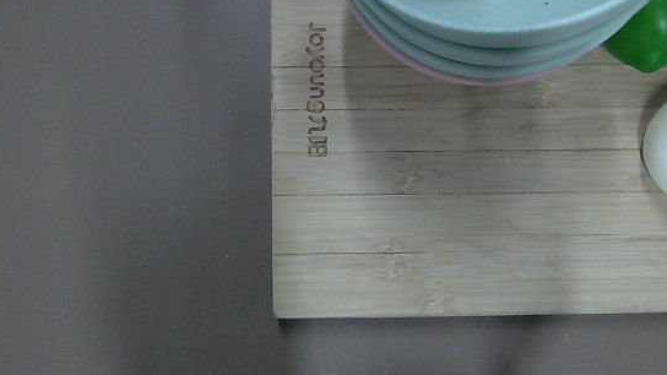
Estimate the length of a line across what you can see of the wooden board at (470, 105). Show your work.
Actual size ≈ 20.5 cm
Opposite edges: (274, 108), (661, 103)
Apparent size = √((661 − 274)² + (108 − 103)²) = 387 px
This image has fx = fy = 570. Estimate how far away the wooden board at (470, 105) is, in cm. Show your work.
Depth = focal length × actual size ÷ apparent size = 570 × 20.5 ÷ 387 = 30.2 cm
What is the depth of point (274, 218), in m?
0.30
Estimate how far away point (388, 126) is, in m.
0.30
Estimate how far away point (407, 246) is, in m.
0.30
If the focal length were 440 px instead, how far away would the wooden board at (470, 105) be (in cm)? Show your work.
Depth = focal length × actual size ÷ apparent size = 440 × 20.5 ÷ 387 = 23.3 cm
